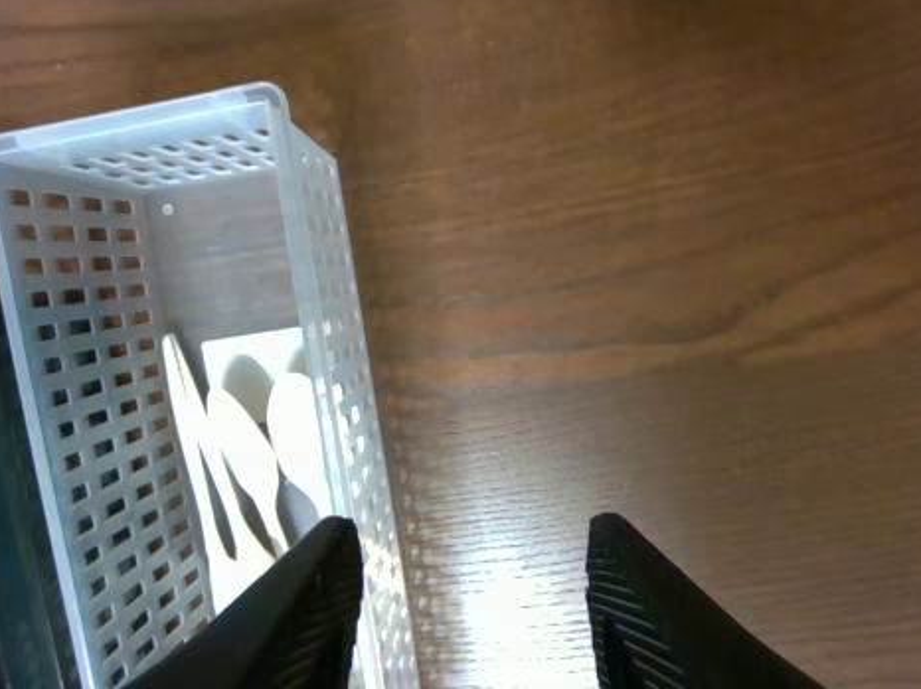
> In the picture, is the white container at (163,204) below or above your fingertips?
above
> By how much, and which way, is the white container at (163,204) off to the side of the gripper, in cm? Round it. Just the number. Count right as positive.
-15
